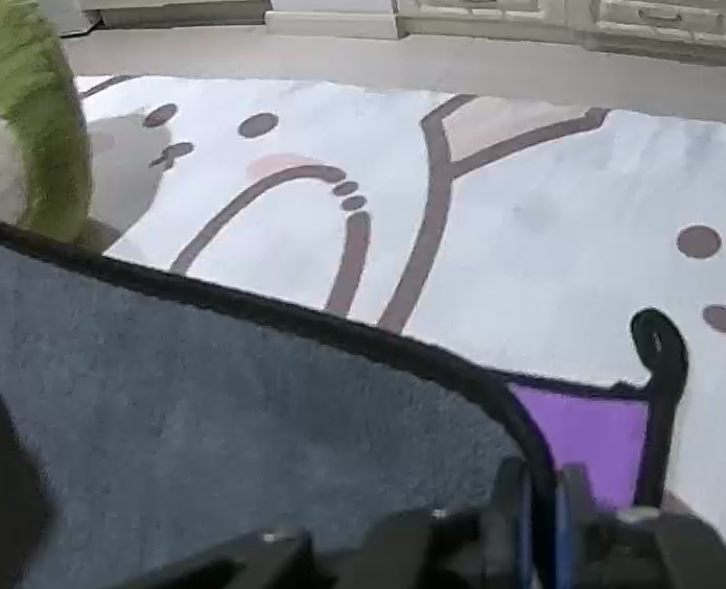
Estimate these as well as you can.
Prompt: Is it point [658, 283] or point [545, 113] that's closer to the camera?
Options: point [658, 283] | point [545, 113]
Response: point [658, 283]

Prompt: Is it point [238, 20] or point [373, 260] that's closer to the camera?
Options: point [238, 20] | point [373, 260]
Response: point [373, 260]

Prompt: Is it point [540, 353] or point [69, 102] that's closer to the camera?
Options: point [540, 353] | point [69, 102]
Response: point [540, 353]

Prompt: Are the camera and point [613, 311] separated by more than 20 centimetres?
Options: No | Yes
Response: Yes

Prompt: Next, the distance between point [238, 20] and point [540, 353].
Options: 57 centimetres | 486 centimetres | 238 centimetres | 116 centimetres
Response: 238 centimetres

